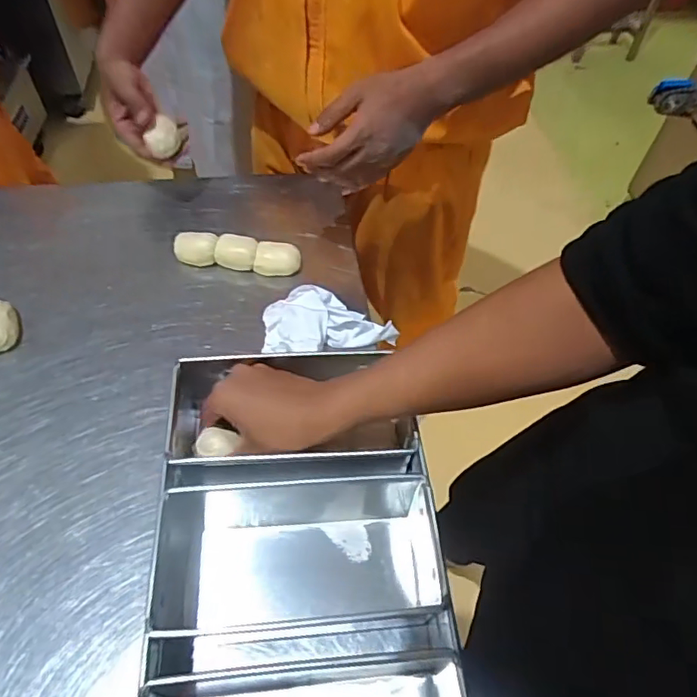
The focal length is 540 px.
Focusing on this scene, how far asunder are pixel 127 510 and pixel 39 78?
2258 millimetres

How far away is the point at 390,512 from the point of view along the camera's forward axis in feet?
1.670

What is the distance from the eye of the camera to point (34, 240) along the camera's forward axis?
0.694 meters

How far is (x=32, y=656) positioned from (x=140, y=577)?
0.313 ft

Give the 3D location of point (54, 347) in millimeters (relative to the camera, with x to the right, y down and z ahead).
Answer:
(-331, -1, 603)

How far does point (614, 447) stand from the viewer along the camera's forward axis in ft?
1.195

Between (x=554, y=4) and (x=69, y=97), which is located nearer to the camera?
(x=554, y=4)

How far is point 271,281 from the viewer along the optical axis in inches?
26.66

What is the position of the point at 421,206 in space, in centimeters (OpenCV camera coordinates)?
(11.2, -21.9, 82.6)

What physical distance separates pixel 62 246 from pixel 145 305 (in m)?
0.156

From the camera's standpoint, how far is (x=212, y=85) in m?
1.093

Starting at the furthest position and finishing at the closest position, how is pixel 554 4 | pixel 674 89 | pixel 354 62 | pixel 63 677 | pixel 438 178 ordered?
pixel 674 89, pixel 438 178, pixel 354 62, pixel 554 4, pixel 63 677

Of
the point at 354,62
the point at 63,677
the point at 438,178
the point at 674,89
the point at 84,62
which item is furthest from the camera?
the point at 84,62

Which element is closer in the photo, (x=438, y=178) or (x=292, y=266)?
(x=292, y=266)

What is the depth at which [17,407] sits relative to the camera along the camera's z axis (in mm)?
556

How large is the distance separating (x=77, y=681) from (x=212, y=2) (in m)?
1.044

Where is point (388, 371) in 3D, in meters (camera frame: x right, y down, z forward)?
(0.032, 0.018, 0.419)

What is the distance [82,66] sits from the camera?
2.204m

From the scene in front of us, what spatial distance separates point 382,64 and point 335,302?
285 mm

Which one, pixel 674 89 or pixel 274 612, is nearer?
pixel 274 612

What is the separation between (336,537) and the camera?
48.8cm

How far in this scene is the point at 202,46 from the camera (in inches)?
40.80

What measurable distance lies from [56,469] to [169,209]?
38.1 centimetres
